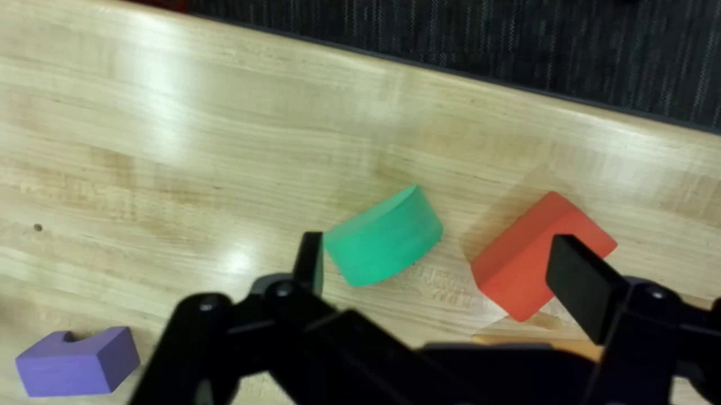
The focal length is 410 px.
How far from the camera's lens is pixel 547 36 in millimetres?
1155

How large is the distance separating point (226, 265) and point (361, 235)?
0.408 feet

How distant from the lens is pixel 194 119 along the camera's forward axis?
0.951ft

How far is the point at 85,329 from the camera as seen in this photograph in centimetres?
35.4

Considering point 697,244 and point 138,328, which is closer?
point 697,244

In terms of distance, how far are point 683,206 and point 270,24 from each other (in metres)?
1.240

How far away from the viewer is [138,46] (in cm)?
28.1

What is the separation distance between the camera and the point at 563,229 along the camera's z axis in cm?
24.1

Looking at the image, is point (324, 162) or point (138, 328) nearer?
point (324, 162)

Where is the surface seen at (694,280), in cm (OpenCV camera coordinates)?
(22.4, 5.3, 27.8)

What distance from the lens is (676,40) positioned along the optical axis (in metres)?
1.117

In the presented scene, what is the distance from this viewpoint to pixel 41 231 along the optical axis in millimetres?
331

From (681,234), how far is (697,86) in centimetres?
118.5

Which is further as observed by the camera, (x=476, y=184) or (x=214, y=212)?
(x=214, y=212)

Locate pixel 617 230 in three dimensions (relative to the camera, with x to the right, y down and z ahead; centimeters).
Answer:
(17.1, 1.9, 27.5)

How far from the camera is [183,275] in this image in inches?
12.80

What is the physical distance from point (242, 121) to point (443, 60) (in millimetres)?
1049

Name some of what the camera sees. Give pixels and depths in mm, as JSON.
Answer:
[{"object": "purple arch", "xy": [79, 365], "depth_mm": 313}]
